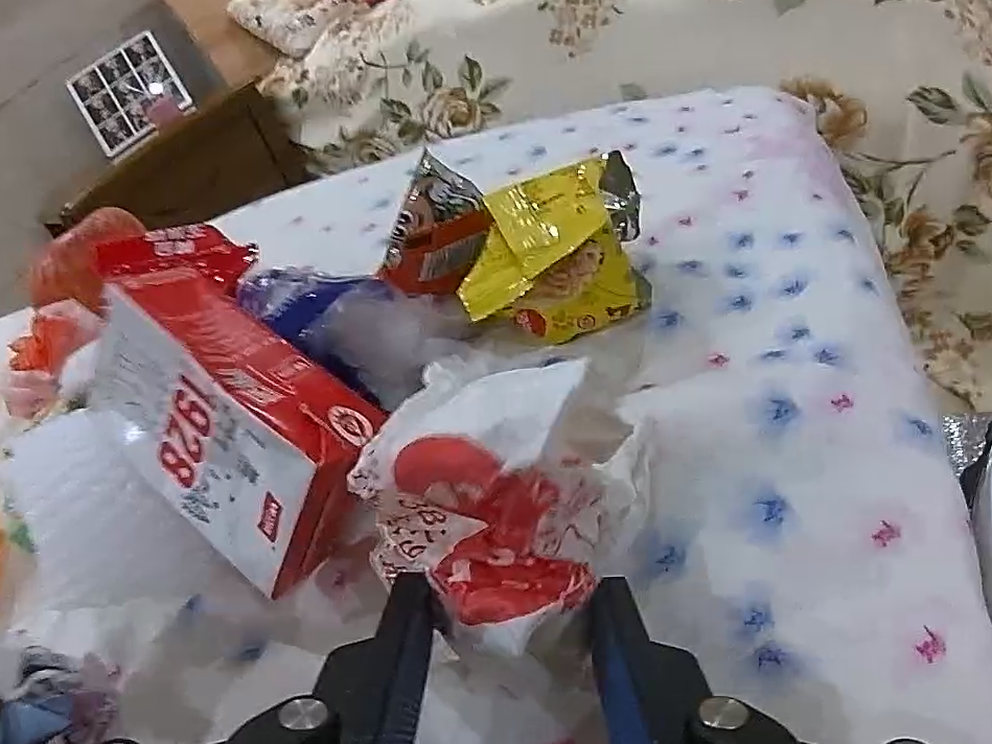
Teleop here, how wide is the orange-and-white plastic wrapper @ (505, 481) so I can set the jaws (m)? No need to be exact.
approx. 0.05 m
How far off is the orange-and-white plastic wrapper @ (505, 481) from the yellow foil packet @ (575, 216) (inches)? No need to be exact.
approx. 4 in
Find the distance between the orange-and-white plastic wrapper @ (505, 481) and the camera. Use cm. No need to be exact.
approx. 11 cm
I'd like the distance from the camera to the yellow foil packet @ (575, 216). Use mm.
approx. 173 mm
